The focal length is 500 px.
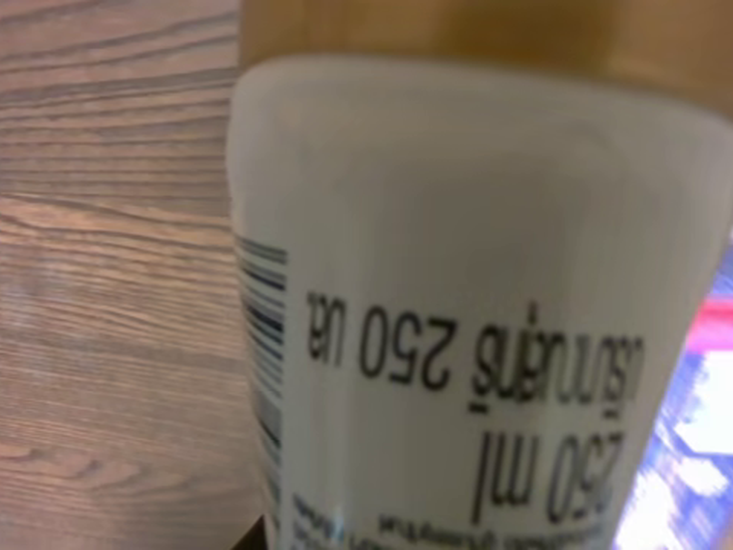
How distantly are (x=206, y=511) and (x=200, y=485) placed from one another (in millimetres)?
24

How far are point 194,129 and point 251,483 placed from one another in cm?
19.7

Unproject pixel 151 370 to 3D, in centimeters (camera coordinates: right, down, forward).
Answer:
(-10.7, 4.8, 25.3)

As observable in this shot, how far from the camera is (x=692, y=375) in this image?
128mm

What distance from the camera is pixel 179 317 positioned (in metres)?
0.23

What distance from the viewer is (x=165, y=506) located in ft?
1.02

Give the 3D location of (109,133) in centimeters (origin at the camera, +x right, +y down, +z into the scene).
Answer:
(-9.8, -5.4, 19.4)

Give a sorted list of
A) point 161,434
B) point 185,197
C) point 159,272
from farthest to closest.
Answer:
point 161,434 > point 159,272 > point 185,197

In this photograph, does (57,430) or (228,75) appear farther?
(57,430)

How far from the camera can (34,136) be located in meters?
0.20

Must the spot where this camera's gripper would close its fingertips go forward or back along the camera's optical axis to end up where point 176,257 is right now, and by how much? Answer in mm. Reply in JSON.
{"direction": "forward", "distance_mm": 121}

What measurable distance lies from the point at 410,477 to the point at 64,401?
0.29 metres

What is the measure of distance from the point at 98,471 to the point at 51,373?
75 millimetres

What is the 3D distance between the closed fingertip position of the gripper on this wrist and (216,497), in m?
0.24

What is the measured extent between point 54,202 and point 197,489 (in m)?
0.18

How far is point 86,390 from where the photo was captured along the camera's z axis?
0.886 feet

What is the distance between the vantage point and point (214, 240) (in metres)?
0.21

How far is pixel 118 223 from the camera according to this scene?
0.700 feet

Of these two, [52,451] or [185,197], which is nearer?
[185,197]

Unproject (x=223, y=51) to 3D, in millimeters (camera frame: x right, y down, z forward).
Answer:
(-48, -76, 170)

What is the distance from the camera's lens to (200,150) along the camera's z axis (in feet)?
0.62

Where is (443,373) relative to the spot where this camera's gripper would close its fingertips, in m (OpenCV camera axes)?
(0.003, -0.025, -0.050)

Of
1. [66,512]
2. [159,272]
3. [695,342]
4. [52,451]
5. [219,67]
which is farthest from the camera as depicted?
[66,512]

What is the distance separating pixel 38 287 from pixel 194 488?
0.465 ft

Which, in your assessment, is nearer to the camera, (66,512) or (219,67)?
(219,67)

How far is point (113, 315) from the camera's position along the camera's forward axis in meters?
0.24

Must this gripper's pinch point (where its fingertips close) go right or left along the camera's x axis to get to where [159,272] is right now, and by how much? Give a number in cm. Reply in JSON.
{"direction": "left", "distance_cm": 9.5}
